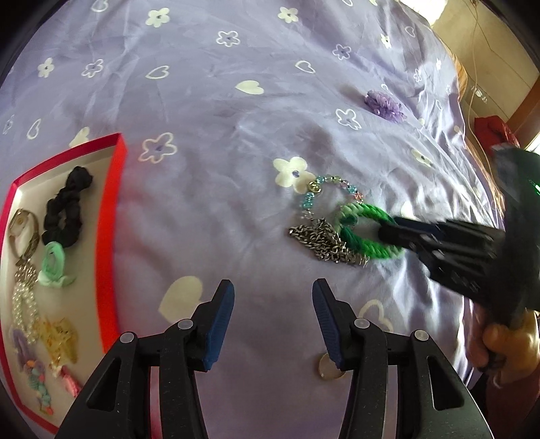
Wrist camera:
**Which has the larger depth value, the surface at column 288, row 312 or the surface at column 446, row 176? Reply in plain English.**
It would be the surface at column 446, row 176.

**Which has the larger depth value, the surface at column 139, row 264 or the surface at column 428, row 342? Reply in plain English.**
It would be the surface at column 139, row 264.

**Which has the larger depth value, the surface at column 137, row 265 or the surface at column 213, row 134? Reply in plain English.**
It would be the surface at column 213, row 134.

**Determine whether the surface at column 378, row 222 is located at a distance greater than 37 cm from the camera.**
No.

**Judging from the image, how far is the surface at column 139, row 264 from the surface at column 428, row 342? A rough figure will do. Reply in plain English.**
Estimated: 18 cm.

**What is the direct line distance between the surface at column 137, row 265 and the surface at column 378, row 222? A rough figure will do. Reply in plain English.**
Roughly 21 cm.

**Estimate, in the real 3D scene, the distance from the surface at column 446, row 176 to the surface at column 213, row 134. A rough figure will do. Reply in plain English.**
They're about 36 cm apart.

